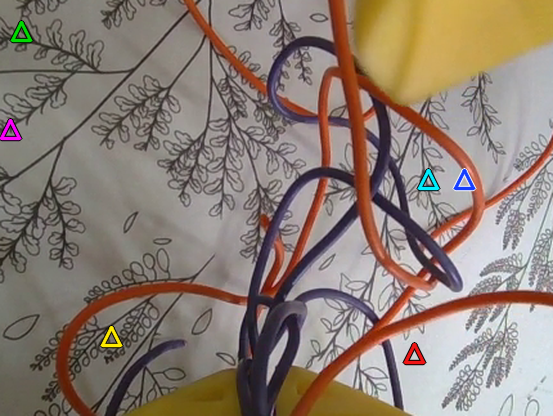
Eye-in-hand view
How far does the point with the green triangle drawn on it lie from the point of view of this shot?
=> 9.6 centimeters
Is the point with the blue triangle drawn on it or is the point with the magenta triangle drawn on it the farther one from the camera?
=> The point with the blue triangle drawn on it
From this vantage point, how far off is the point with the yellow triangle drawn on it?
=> 10.2 centimeters
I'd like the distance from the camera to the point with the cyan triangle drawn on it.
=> 13.9 centimeters
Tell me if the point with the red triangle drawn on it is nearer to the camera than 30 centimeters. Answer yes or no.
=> Yes
